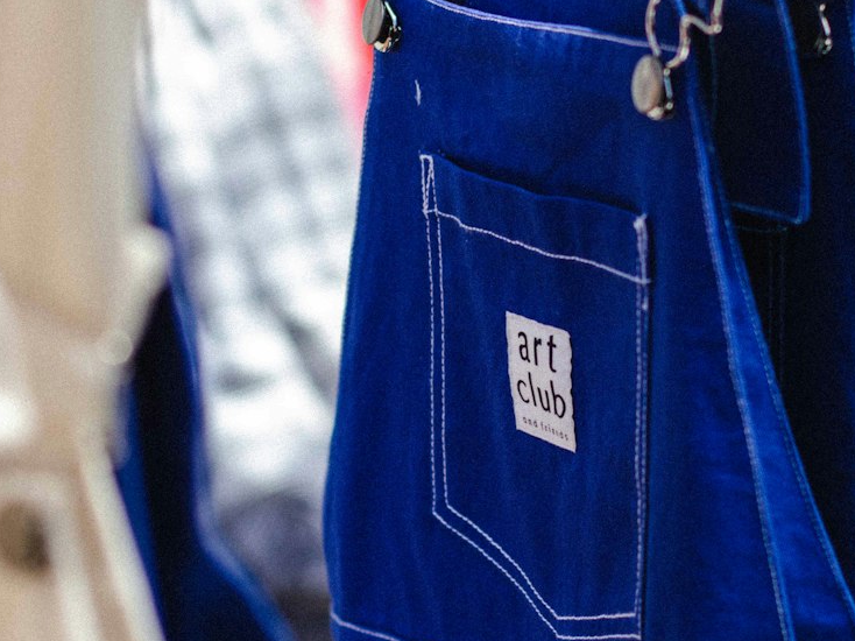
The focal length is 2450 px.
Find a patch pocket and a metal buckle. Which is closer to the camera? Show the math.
Patch pocket: at (542, 391), depth ≈ 82.3 cm
Metal buckle: at (687, 22), depth ≈ 74.0 cm
Compare the depths: 74.0 < 82.3
Closer to the camera: metal buckle
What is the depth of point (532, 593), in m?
0.850
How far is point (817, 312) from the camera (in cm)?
81.4
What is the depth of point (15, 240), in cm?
64.4
